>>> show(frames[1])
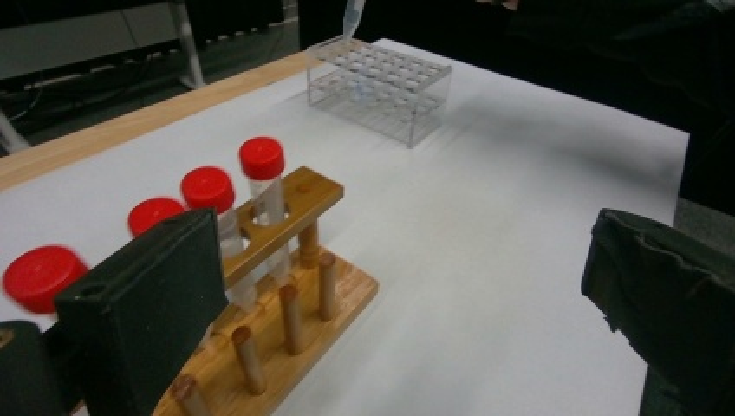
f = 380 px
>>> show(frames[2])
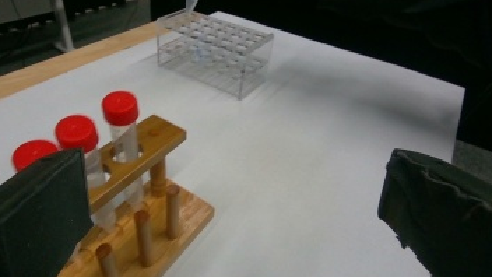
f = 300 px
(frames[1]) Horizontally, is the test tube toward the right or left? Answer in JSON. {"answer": "left"}
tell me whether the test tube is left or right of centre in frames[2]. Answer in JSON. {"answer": "left"}
